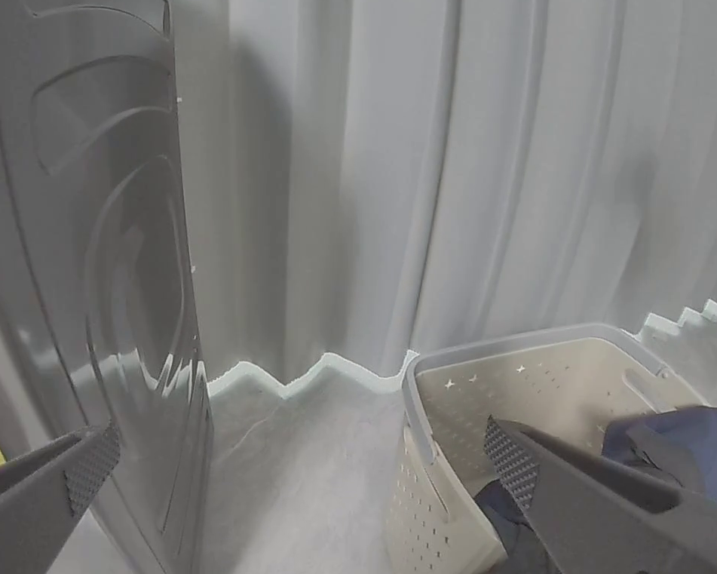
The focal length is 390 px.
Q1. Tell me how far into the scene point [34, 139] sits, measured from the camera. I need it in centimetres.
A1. From where the picture was taken, point [34, 139] is about 13.9cm away.

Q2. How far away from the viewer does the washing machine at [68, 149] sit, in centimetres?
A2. In camera coordinates, the washing machine at [68, 149] has a depth of 17.5cm.

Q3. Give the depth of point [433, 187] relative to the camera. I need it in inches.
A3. Seen from the camera, point [433, 187] lies at a depth of 28.1in.

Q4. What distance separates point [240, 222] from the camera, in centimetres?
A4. Along the camera's viewing axis, point [240, 222] is 72.3cm out.

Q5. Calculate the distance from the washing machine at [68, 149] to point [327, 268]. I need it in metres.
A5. The distance of the washing machine at [68, 149] from point [327, 268] is about 0.641m.

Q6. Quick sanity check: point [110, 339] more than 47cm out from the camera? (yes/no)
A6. No

